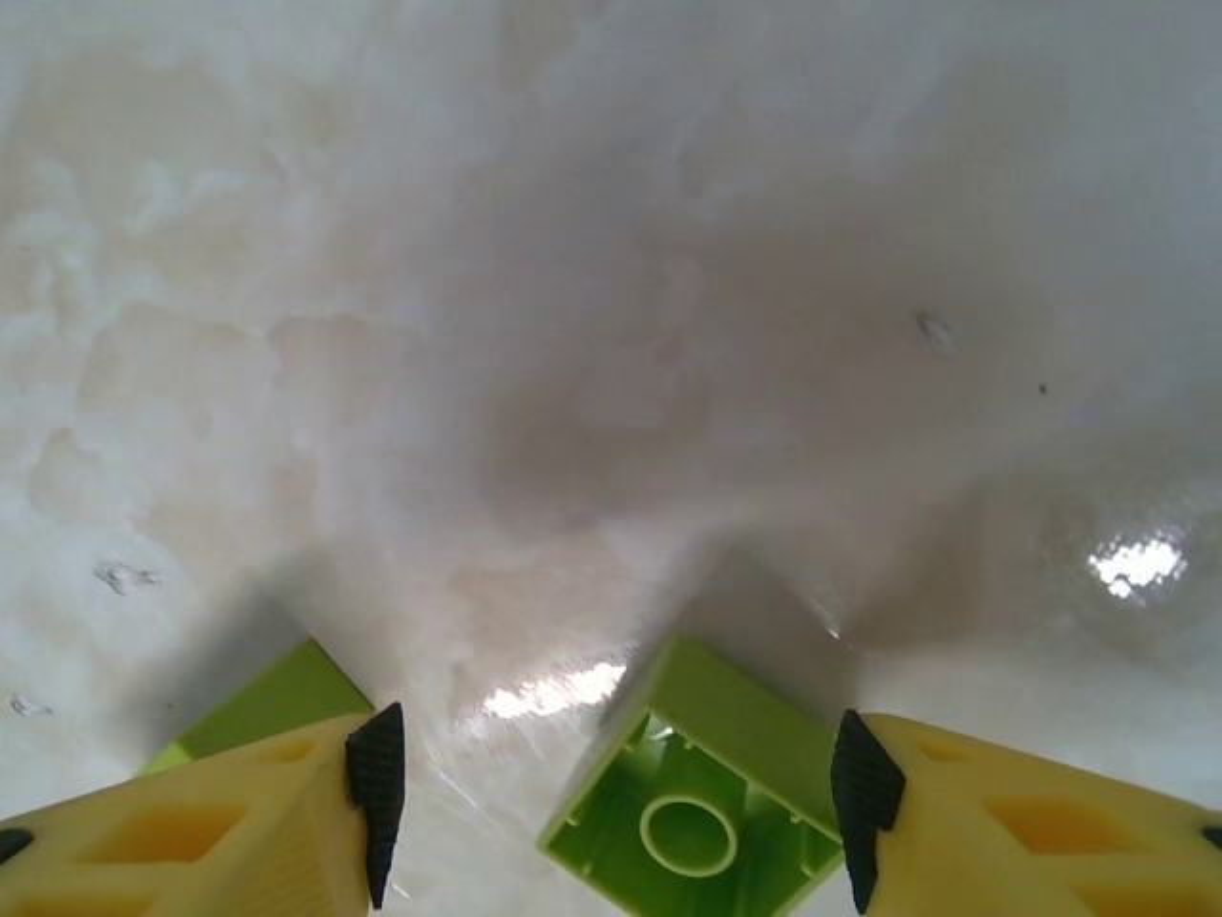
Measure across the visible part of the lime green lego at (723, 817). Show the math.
Actual size: about 3.4 cm
Edge pixels: (605, 739), (820, 882)
Size in the image = sqrt((820 - 605)^2 + (882 - 739)^2) = 258 px
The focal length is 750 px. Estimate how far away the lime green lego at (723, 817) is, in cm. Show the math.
Distance = focal length * actual size / size in the image = 750 * 3.4 / 258 = 9.9 cm
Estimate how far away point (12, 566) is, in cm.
15.7
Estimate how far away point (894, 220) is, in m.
0.093
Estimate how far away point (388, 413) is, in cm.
12.1
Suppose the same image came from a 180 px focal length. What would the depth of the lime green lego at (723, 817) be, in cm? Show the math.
Distance = focal length * actual size / size in the image = 180 * 3.4 / 258 = 2.4 cm
